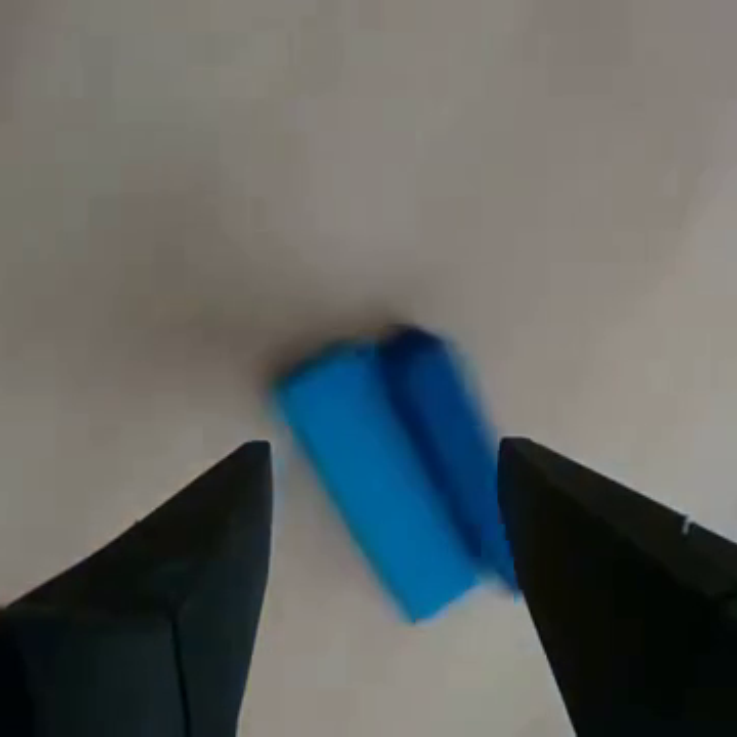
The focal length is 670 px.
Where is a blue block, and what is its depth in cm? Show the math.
Location: (392, 471)
Opposite edges: (335, 509), (489, 437)
Size in pixels = √((489 - 335)² + (509 - 437)²) = 170 px
Physical size ≈ 4.2 cm
Distance from the camera = focal length · physical size / size in pixels = 670 · 4.2 / 170 = 16.6 cm
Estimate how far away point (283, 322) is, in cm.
16.6
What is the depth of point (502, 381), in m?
0.182
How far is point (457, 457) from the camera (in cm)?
15.9
